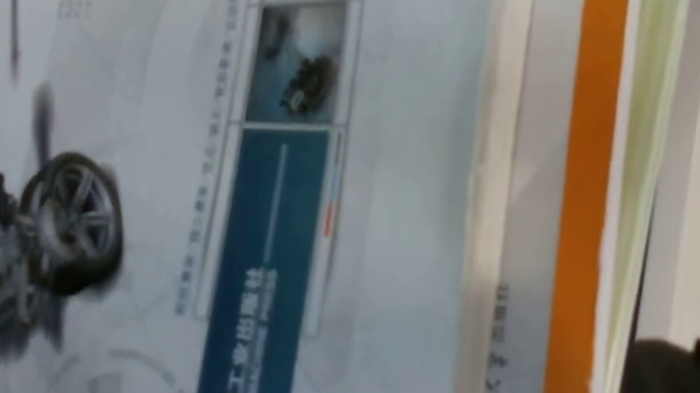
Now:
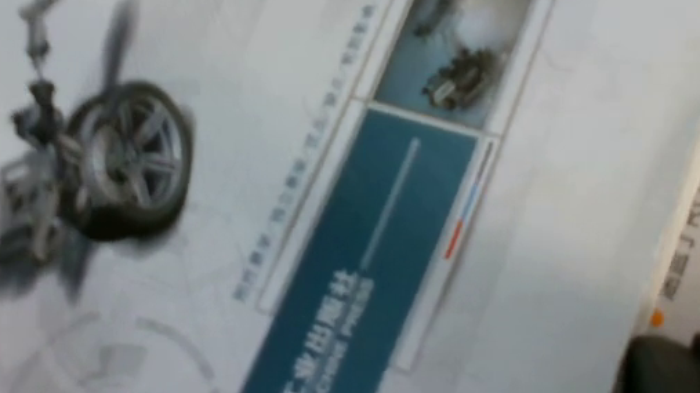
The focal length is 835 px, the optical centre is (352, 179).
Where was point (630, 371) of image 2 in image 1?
on the gripper
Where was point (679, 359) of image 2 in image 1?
on the gripper
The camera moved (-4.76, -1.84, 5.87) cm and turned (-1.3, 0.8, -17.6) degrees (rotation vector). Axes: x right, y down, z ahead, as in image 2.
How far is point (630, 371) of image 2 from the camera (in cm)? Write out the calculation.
In image 1: it moves with the camera, so can't triangulate
Depth ≈ 11.1 cm
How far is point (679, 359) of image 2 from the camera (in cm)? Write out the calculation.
In image 1: it moves with the camera, so can't triangulate
Depth ≈ 10.7 cm
